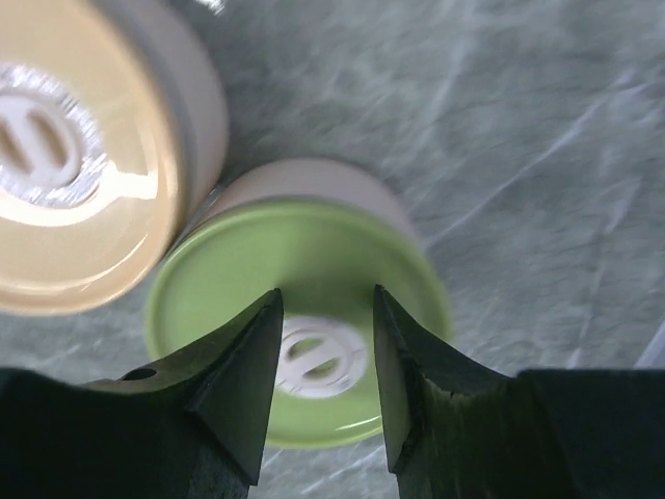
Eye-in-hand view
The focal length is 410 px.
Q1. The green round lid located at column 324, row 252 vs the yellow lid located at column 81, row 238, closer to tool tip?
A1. The green round lid.

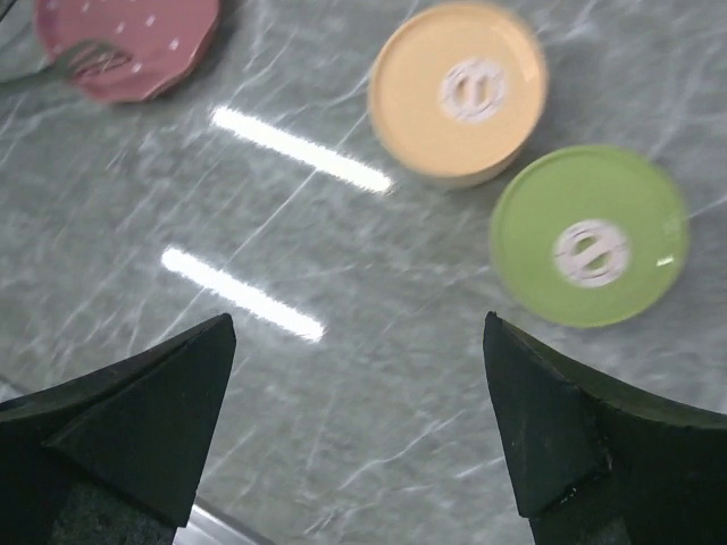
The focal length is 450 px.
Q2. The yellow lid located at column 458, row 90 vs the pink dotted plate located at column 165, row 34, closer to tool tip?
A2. The yellow lid.

